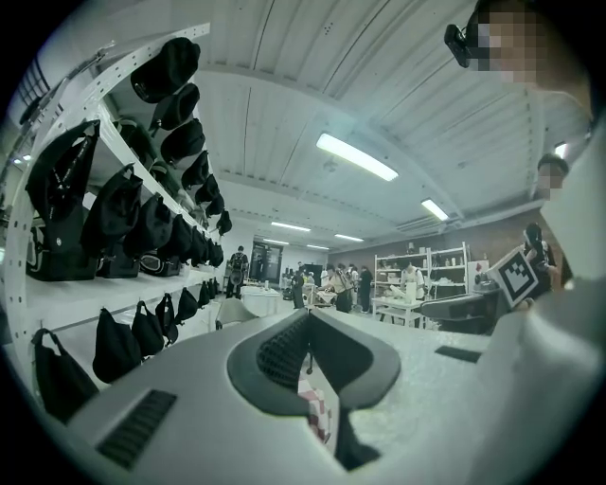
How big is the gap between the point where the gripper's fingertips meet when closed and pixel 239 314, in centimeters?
175.1

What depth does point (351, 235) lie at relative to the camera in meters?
4.80

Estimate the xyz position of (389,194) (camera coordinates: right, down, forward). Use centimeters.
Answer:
(177.2, -95.7, 266.3)

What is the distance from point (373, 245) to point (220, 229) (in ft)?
15.59

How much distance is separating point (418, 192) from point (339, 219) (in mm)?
2276

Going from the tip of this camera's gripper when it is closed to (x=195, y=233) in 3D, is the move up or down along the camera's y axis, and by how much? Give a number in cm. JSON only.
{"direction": "up", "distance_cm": 9.7}

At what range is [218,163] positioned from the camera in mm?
2169

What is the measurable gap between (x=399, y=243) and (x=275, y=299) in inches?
169.87

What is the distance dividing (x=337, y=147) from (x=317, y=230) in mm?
3497

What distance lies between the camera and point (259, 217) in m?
4.48

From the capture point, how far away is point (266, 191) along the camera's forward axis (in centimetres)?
311.1

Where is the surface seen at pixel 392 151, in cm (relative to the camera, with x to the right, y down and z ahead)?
(111.4, -113.8, 147.7)

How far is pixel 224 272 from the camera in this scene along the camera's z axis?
452.5 cm

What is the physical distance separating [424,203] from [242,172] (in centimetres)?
343.2

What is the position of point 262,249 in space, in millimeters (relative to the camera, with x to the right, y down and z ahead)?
(-1542, 342, 5093)

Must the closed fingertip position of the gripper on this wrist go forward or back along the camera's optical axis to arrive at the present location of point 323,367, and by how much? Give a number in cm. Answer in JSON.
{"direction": "back", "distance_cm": 2.9}

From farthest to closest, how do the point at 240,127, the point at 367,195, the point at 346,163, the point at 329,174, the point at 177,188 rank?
the point at 367,195 > the point at 329,174 > the point at 346,163 > the point at 240,127 > the point at 177,188

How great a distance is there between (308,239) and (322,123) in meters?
3.92

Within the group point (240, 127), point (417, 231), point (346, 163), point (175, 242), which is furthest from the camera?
point (417, 231)

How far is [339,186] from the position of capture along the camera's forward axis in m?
2.68

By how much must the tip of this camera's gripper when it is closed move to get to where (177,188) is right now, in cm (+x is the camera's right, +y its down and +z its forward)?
(-88.2, -40.6, 64.7)

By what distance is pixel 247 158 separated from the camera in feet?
6.92

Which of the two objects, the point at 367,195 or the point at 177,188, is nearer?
the point at 177,188

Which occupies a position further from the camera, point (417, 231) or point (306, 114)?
point (417, 231)

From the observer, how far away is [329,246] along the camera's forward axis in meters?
5.05

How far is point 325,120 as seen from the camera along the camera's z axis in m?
1.38

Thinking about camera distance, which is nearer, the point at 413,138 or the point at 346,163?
the point at 413,138
